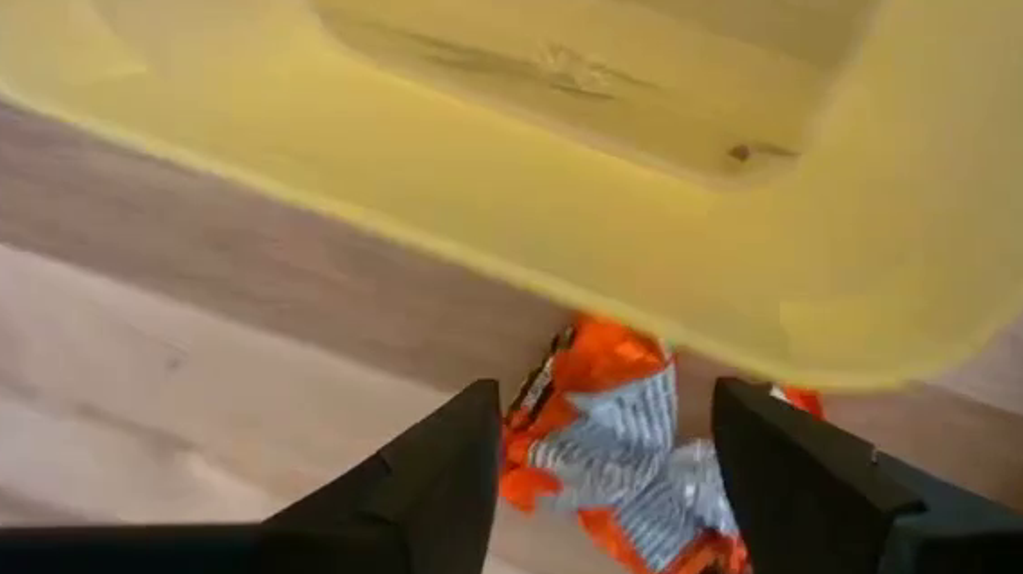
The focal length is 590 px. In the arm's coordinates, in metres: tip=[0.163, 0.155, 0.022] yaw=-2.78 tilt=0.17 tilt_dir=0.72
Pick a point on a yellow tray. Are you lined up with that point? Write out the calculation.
Yellow tray: at (694, 195)
Where the gripper would land: (622, 365)
Offset right in the image ≈ 0.012 m
Offset up in the image ≈ 0.032 m
Image right, in the arm's axes = (cos(yaw), sin(yaw)) = (cos(-2.78), sin(-2.78)) = (-0.935, -0.354)
Image up, in the arm's axes = (-sin(yaw), cos(yaw)) = (0.354, -0.935)
Move = offset right × image right + offset up × image up = 0.012 × (-0.935, -0.354) + 0.032 × (0.354, -0.935) = (0.000, -0.034) m
Target = tip + move = (0.163, 0.155) + (0.000, -0.034) = (0.163, 0.121) m
Distance to move = √(0.000² + (-0.034)²) = 0.034 m
Lined up (within 0.02 m)? 0.034 ≥ 0.02, so no
